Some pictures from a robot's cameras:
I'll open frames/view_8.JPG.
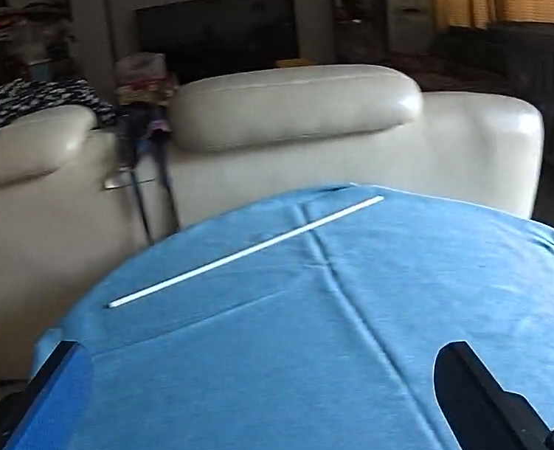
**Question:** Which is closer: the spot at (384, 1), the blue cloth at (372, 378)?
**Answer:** the blue cloth at (372, 378)

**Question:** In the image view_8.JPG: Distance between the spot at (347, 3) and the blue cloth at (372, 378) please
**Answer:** ~4.81 meters

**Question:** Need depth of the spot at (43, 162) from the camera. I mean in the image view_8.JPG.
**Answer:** ~0.83 meters

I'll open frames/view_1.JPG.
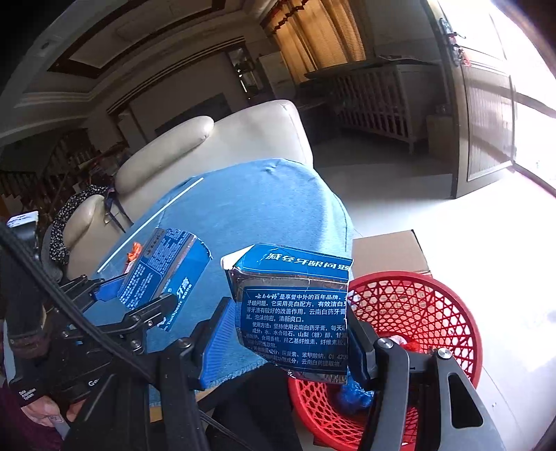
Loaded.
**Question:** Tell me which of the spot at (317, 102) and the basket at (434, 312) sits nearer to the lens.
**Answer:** the basket at (434, 312)

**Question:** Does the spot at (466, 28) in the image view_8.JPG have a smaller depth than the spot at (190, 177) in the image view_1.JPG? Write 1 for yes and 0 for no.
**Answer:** 0

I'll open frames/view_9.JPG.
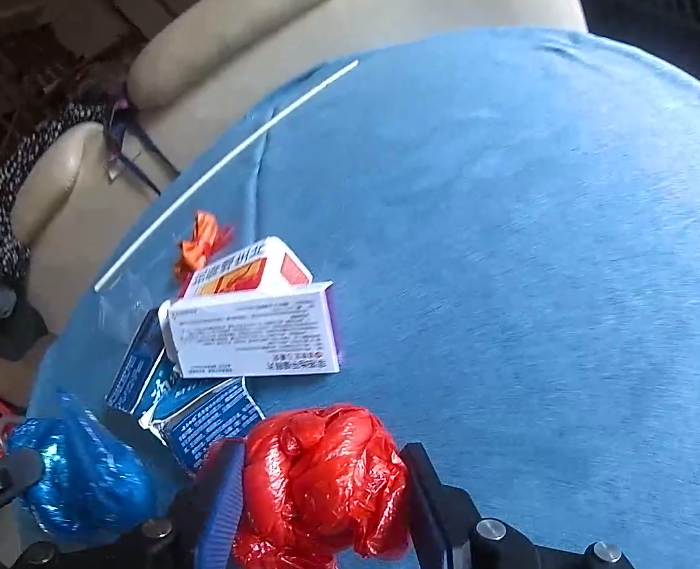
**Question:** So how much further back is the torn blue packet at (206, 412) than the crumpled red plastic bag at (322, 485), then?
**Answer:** ~0.10 meters

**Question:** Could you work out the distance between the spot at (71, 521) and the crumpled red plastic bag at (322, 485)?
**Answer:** ~0.15 meters

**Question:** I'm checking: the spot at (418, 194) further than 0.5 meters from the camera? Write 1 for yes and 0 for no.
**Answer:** 0

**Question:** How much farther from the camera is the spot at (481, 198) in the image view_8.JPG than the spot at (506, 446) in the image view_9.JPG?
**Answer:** 0.84 meters

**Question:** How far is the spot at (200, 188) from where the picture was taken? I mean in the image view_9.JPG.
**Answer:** ~0.56 meters

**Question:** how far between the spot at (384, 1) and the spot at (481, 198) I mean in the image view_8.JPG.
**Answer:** ~4.05 meters

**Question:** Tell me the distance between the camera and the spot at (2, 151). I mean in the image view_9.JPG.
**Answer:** ~2.23 meters

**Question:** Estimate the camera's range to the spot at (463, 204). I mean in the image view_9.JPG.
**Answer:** ~0.25 meters

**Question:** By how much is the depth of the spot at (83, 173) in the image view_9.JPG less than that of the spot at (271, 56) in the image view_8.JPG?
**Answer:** 3.71 meters

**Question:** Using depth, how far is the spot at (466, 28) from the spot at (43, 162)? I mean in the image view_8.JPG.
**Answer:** ~3.91 meters

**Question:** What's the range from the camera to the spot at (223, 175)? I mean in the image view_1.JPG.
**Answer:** ~0.70 meters

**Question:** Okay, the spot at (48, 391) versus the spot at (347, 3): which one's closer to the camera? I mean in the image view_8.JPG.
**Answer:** the spot at (48, 391)

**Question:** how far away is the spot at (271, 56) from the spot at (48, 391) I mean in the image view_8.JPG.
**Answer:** ~4.72 meters

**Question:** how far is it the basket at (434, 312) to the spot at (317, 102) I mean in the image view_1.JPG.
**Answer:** ~2.77 meters

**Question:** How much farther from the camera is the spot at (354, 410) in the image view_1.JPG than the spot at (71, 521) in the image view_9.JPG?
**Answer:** 0.07 meters

